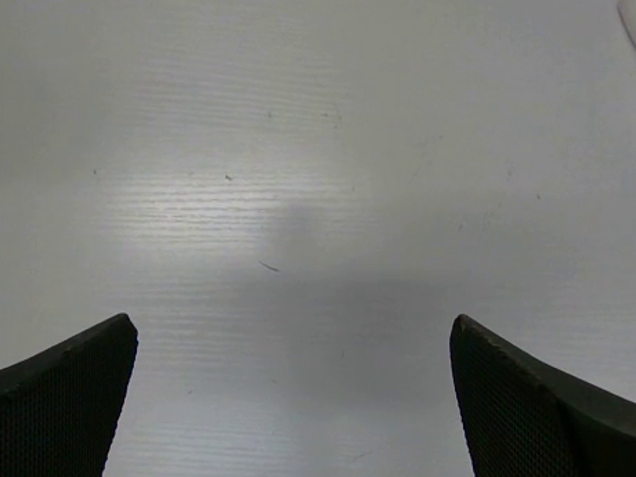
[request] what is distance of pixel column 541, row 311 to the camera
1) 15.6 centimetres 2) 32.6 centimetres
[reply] 2) 32.6 centimetres
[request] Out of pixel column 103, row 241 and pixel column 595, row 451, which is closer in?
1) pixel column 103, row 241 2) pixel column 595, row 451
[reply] 2) pixel column 595, row 451
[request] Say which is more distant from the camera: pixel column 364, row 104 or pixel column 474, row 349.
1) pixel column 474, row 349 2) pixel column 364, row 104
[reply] 2) pixel column 364, row 104
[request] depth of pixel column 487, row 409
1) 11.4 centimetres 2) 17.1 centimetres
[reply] 1) 11.4 centimetres
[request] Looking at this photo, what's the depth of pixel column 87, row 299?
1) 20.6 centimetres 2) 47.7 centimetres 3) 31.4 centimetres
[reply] 3) 31.4 centimetres
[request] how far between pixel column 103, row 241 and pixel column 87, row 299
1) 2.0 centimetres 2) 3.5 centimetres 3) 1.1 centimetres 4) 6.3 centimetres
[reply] 2) 3.5 centimetres
